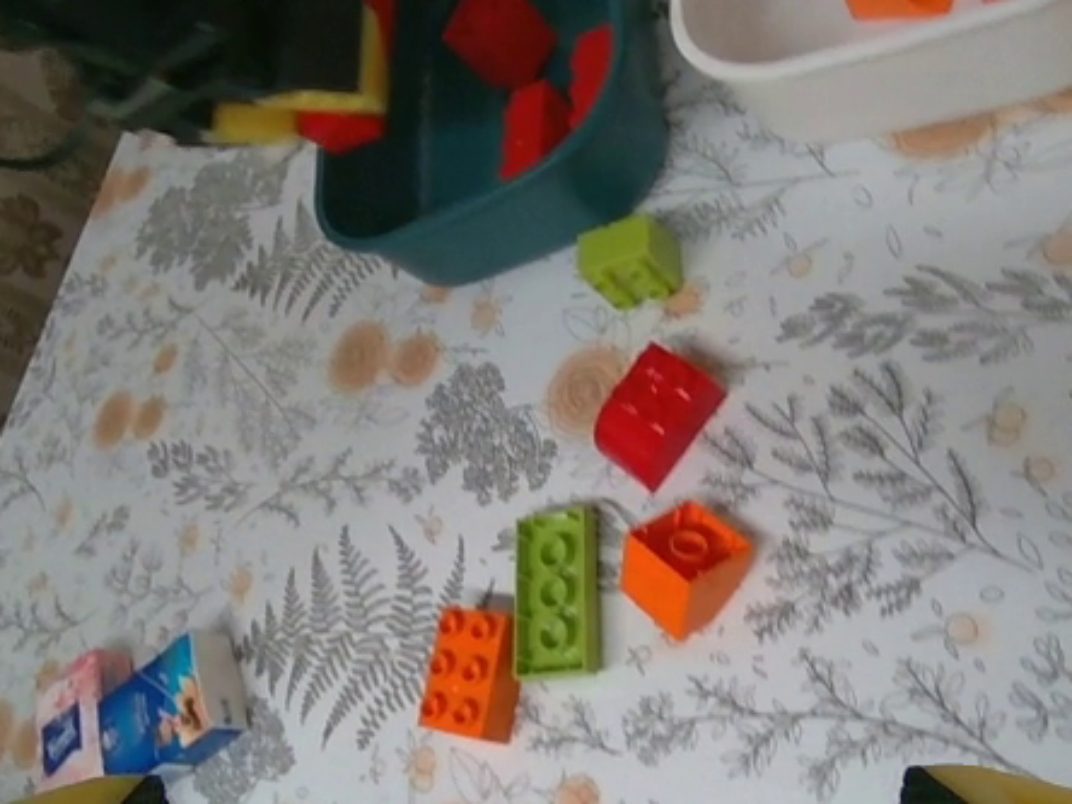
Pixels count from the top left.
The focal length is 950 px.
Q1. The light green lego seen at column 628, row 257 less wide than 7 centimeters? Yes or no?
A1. Yes

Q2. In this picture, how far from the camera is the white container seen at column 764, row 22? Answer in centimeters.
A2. Approx. 39.9 centimeters

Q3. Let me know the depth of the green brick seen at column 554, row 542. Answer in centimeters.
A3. Approx. 37.0 centimeters

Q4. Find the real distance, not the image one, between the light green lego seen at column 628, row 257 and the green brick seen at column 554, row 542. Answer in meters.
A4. Approx. 0.115 meters

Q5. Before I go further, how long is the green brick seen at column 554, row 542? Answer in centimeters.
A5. Approx. 6.3 centimeters

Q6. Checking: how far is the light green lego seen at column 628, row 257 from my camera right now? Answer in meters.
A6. Approx. 0.367 meters

